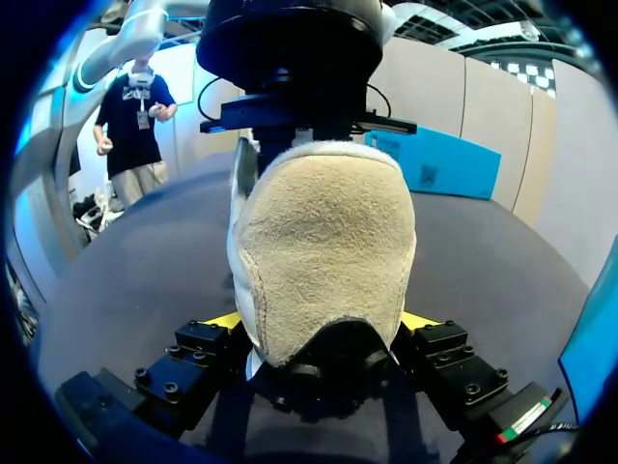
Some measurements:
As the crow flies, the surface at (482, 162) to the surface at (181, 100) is 87.5 inches.
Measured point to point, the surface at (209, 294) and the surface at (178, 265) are 2.5 inches apart.
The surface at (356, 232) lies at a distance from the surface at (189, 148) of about 89.6 inches.
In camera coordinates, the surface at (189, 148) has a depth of 64.0 inches.
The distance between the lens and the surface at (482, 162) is 14.5 inches.
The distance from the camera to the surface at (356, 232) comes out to 2.5 inches.
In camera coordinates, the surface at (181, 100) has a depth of 48.3 inches.
